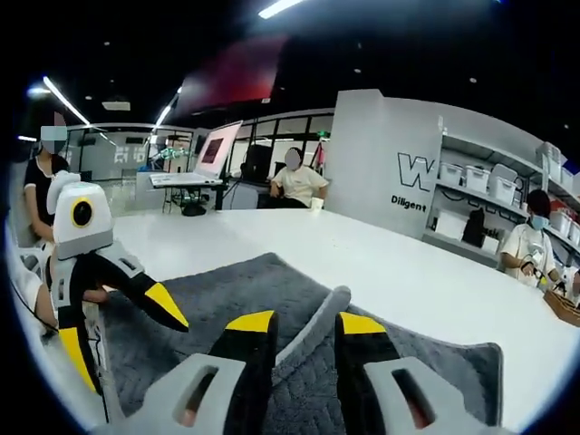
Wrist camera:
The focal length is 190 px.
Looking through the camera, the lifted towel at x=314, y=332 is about 0.20 m away.
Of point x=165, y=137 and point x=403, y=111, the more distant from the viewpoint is point x=165, y=137.
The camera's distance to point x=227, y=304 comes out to 0.23 m.
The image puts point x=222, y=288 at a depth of 0.26 m.
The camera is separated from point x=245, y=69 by 0.51 m.
